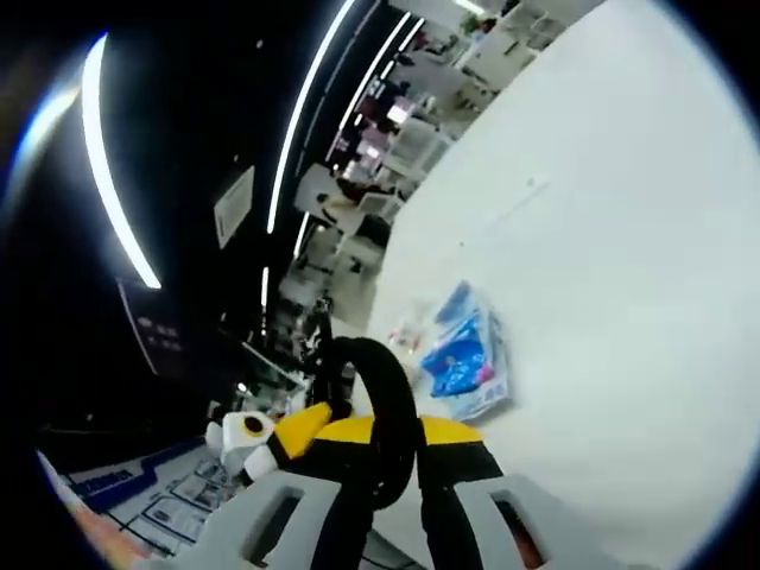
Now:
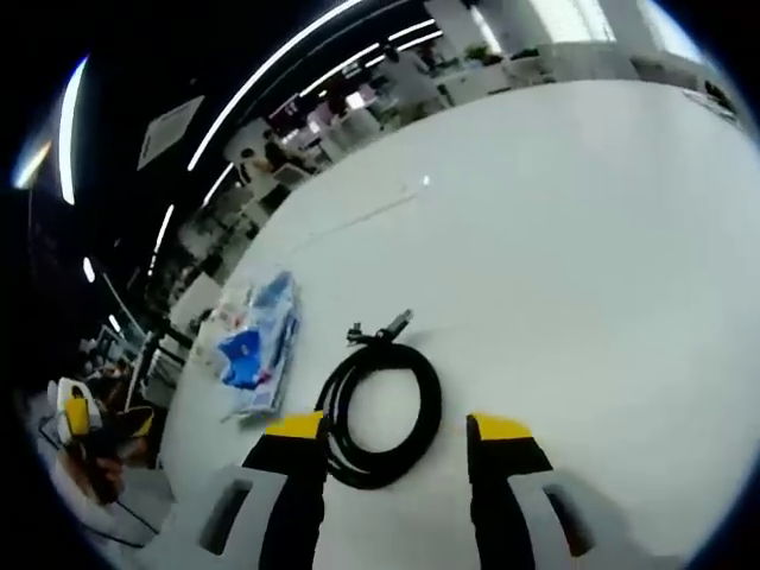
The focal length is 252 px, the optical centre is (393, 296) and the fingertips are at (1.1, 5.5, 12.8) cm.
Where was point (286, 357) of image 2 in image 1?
[504, 351]
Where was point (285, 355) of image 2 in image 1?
[502, 350]
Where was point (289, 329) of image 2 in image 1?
[495, 328]
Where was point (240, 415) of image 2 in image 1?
[472, 414]
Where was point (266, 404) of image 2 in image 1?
[501, 395]
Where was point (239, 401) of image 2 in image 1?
[459, 407]
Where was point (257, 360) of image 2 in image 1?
[472, 363]
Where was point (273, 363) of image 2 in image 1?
[493, 360]
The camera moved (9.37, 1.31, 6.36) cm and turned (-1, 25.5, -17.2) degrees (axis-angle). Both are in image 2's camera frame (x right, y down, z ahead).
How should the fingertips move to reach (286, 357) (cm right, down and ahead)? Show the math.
In image 1: (504, 351)
Lens distortion: too large to triangulate
Depth by eye: about 25.6 cm
Right of the camera: about -12.0 cm
Down from the camera: about 6.8 cm
From the fingertips = (right, down, depth) - fingertips = (-12.0, 6.8, 25.6) - (1.1, 5.5, 12.8) = (-13.1, 1.3, 12.8) cm
Between the fingers? no
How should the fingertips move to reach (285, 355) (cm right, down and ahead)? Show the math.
In image 1: (502, 350)
Lens distortion: too large to triangulate
Depth by eye: about 25.5 cm
Right of the camera: about -12.0 cm
Down from the camera: about 6.6 cm
From the fingertips = (right, down, depth) - fingertips = (-12.0, 6.6, 25.5) - (1.1, 5.5, 12.8) = (-13.1, 1.1, 12.7) cm
Between the fingers? no
